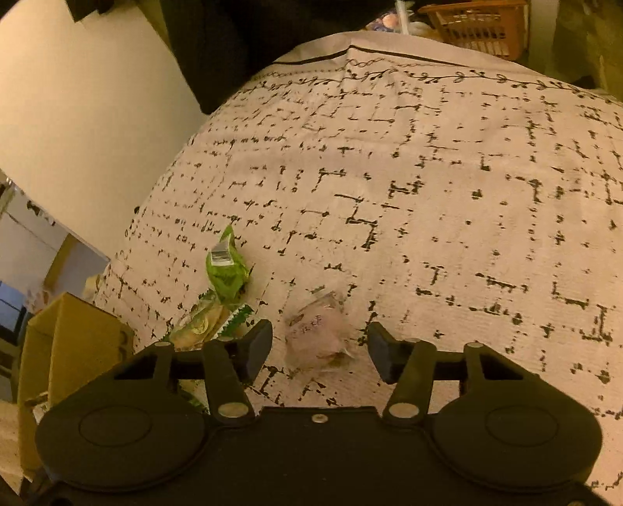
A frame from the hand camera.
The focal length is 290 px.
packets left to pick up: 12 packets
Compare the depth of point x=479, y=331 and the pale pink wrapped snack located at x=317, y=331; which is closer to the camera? point x=479, y=331
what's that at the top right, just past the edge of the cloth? it's an orange plastic basket.
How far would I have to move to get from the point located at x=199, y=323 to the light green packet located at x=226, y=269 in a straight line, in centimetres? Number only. 4.5
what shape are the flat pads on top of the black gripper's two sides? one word round
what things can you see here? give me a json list ["green wrapped packet", "clear and green packet", "pinkish wrapped item", "patterned cloth", "cardboard box", "orange basket", "black gripper"]
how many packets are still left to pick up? 12 packets
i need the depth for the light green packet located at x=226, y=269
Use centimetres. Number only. 20.5
